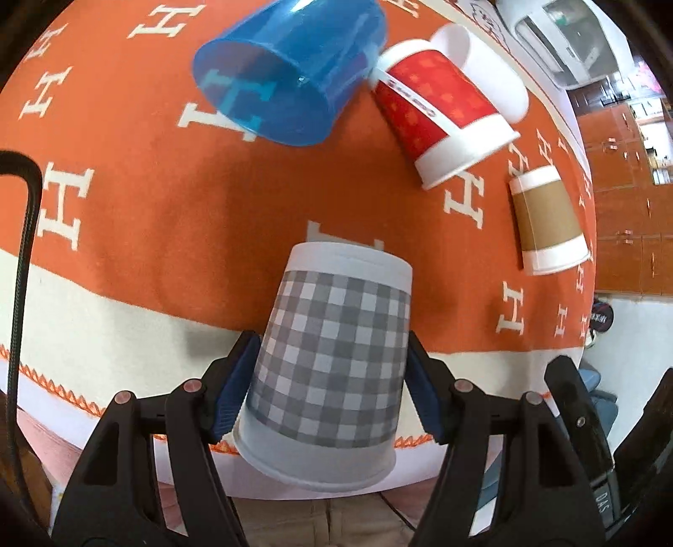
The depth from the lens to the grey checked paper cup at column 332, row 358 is 8.0 cm.
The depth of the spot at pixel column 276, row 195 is 13.1 cm.
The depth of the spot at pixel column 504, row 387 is 20.6 cm.
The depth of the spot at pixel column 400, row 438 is 16.1 cm.
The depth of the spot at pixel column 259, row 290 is 12.9 cm.
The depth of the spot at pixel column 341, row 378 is 7.8 cm.
